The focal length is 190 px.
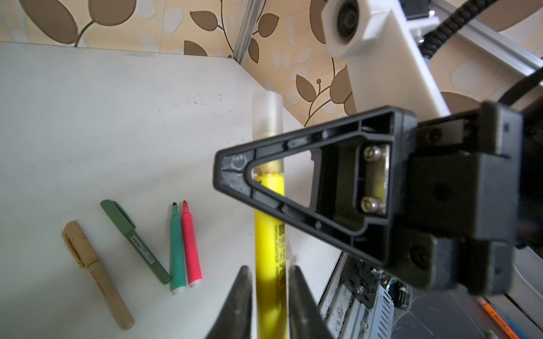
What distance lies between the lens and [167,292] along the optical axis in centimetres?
23.5

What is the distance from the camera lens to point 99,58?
1.409 feet

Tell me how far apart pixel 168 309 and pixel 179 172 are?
7.70 inches

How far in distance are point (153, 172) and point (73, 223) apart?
0.12 meters

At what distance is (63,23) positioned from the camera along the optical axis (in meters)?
0.40

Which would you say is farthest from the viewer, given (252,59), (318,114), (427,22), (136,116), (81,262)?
(252,59)

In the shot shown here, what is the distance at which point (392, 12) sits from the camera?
0.373 ft

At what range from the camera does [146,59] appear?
506 mm

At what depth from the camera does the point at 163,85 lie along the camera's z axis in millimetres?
472

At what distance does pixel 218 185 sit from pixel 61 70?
51.5 cm

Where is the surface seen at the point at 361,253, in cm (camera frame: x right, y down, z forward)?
(4.4, 3.8, 9.1)

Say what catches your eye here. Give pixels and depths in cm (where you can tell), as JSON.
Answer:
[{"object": "yellow marker", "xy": [269, 240], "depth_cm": 8.8}, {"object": "dark green pen", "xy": [135, 240], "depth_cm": 24.4}, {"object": "table", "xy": [117, 117], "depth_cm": 35.7}, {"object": "tan pen", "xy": [96, 272], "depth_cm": 21.1}, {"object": "pink-red marker", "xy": [190, 249], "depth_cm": 26.5}, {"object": "clear cap", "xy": [268, 117]}]

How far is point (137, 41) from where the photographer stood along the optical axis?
1.703 feet

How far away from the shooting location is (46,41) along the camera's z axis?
0.40 metres

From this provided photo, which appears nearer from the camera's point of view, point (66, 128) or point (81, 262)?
point (81, 262)

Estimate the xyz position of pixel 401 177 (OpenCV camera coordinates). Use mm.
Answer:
(63, 4, 91)

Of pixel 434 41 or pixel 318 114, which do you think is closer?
pixel 434 41

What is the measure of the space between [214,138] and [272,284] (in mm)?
394
